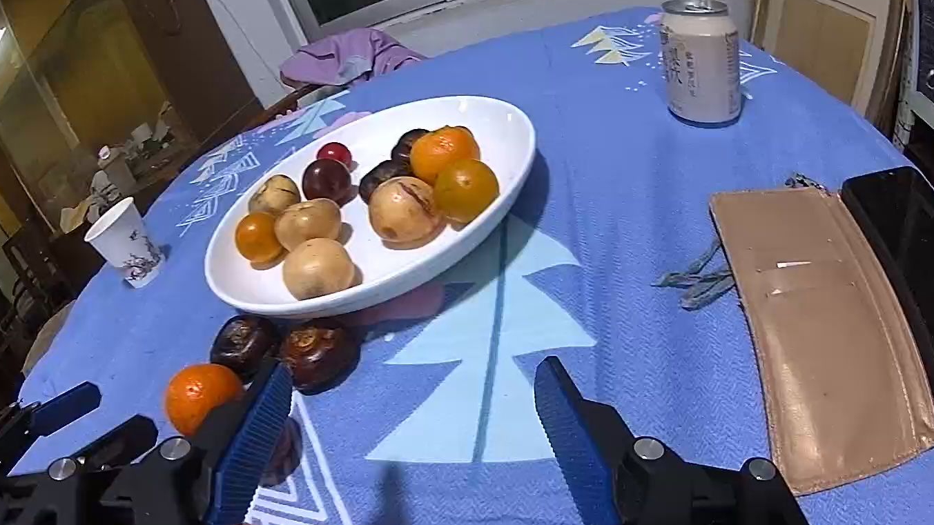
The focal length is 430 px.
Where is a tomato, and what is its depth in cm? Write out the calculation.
Pixel: (467, 187)
Opposite edges: (441, 210), (487, 165)
Size in pixels = √((487 − 441)² + (210 − 165)²) = 64 px
Real size ≈ 3.7 cm
Depth = focal length × real size / size in pixels = 430 × 3.7 / 64 = 24.9 cm
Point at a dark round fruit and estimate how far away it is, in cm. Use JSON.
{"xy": [326, 178], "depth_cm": 32.0}
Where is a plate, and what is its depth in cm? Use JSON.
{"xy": [502, 127], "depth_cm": 30.6}
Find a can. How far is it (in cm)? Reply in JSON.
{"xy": [697, 28], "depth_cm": 21.4}
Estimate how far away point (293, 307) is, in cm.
20.7
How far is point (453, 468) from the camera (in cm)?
15.5
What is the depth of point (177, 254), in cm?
42.6
